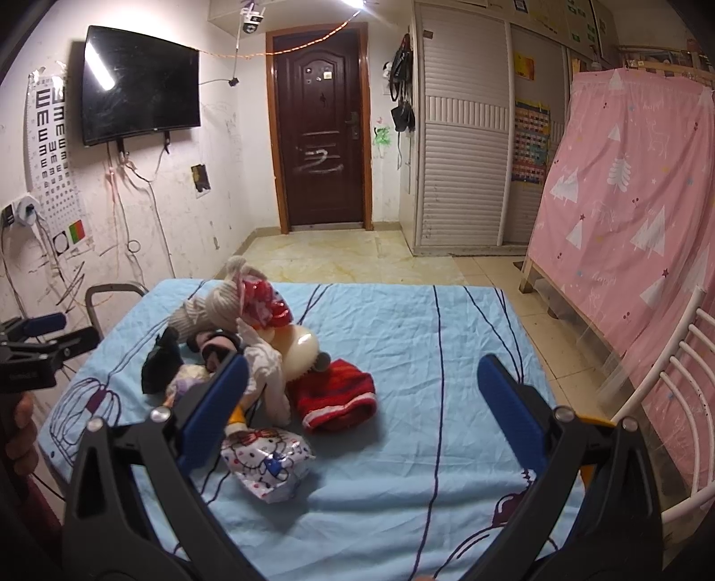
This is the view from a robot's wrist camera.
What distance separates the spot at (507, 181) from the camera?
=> About 1.78 meters
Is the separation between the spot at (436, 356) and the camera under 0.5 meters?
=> Yes
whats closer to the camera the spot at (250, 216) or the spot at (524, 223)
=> The spot at (524, 223)
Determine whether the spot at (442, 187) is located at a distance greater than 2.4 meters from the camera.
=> No
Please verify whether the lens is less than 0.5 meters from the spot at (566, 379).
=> No
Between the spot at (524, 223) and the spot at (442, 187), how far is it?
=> About 0.83 meters
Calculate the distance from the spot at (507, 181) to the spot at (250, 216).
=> About 2.28 meters
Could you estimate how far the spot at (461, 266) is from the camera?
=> About 1.96 meters
